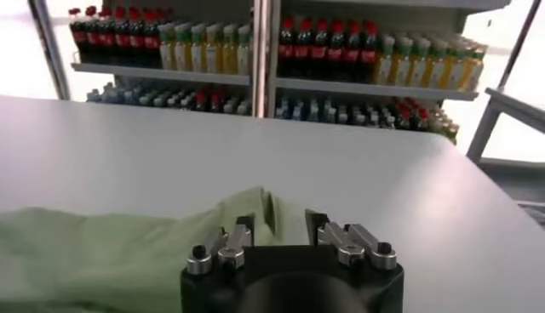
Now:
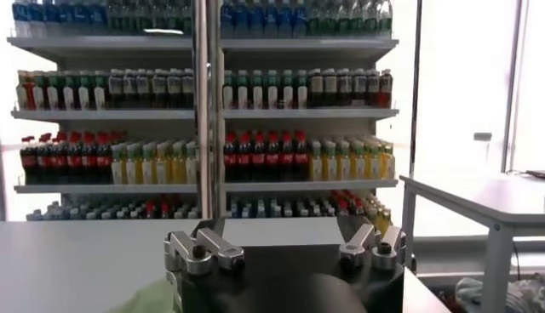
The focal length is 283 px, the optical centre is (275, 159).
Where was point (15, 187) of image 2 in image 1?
[72, 64]
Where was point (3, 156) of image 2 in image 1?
[56, 30]
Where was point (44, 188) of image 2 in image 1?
[98, 67]
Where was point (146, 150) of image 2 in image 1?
[195, 32]
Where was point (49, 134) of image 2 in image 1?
[94, 8]
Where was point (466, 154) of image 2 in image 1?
out of view
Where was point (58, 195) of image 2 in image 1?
[111, 76]
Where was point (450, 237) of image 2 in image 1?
[510, 162]
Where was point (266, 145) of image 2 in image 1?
[329, 37]
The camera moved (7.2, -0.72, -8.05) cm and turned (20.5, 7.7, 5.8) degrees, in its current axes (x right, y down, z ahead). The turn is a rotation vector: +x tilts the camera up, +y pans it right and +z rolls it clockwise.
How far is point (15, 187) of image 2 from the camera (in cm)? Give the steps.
Same point in image 1: (72, 64)
Lens distortion: small
Corrected for the turn = (72, 64) rotated by (-20.5, -7.7, -5.8) degrees = (15, 188)
Parallax in y = 188 − 187 = 1 px, too small to triangulate
Estimated depth ≈ 133.8 cm
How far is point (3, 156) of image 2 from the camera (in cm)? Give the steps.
Same point in image 1: (56, 30)
Lens distortion: small
Corrected for the turn = (56, 30) rotated by (-20.5, -7.7, -5.8) degrees = (3, 156)
Parallax in x = 3 − 3 = 0 px, too small to triangulate
Estimated depth ≈ 196.4 cm
